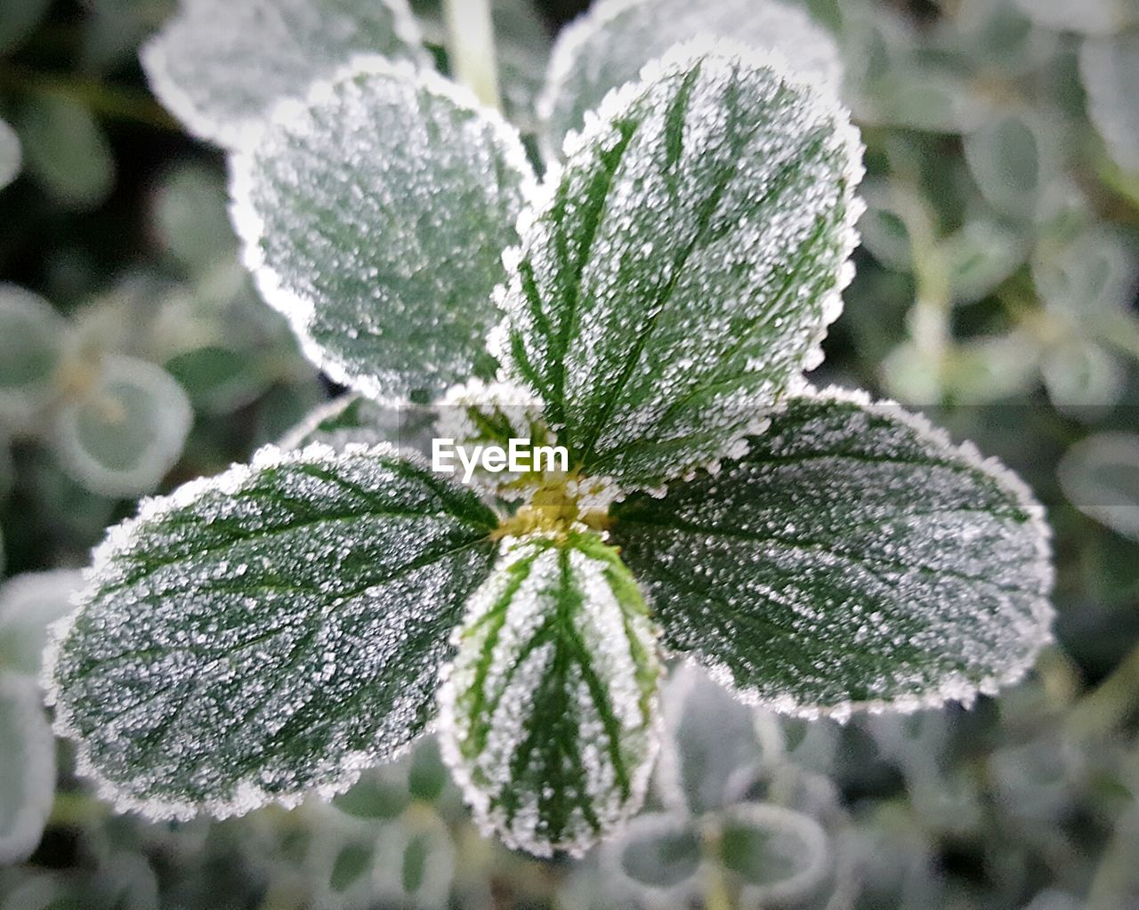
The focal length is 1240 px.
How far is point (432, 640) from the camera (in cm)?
7.7
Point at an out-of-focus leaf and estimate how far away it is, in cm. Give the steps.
Position in the image: (123, 429)
Endpoints: (78, 479), (169, 374)
Size in the image = sqrt((169 - 78)^2 + (479 - 374)^2) = 139 px
True size ≈ 1.3 cm
Depth = focal length * true size / size in the image = 1240 * 1.3 / 139 = 11.6 cm
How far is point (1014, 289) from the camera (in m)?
0.136
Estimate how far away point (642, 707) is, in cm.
6.7
